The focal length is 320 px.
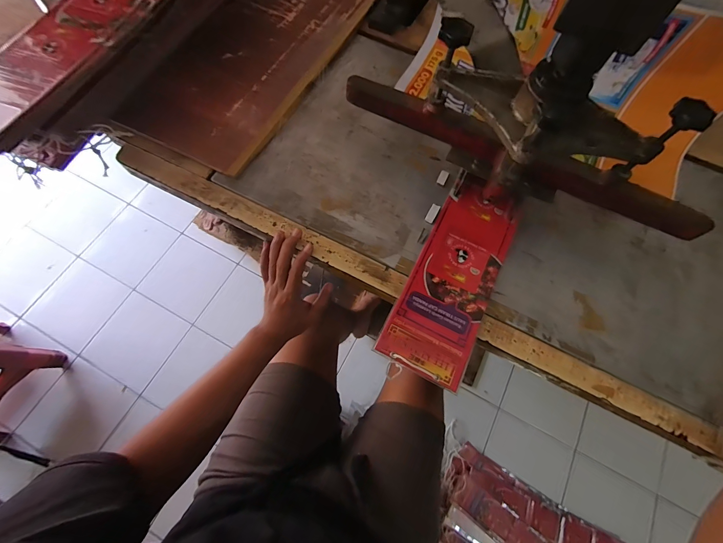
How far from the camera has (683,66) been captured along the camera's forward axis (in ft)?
1.510

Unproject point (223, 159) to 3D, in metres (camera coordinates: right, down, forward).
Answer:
(-0.208, -0.169, 0.479)

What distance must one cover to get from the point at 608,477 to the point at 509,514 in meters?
0.428

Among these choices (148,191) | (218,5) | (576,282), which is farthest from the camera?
(148,191)

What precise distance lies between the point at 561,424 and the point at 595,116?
50.52 inches

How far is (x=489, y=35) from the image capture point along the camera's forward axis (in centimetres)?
40.2

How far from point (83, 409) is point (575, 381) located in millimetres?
1651

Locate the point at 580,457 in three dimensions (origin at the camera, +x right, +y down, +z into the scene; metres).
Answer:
(0.824, 0.697, 1.196)

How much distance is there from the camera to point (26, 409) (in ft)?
3.825

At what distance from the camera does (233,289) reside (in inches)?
55.62

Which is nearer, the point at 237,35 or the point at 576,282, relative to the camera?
the point at 576,282

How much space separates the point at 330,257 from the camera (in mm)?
441

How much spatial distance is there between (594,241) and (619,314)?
0.108 meters

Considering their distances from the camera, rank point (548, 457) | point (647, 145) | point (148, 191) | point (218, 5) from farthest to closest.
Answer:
point (148, 191), point (548, 457), point (218, 5), point (647, 145)

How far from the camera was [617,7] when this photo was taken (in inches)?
9.84

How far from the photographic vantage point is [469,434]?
3.894 feet

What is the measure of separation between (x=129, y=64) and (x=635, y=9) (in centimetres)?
62.0

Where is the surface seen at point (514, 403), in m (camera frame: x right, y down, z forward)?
(0.596, 0.514, 1.237)

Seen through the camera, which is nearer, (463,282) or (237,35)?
(463,282)

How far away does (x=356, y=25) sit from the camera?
602 mm

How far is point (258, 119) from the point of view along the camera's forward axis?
0.510 meters

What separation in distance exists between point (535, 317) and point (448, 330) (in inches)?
4.84
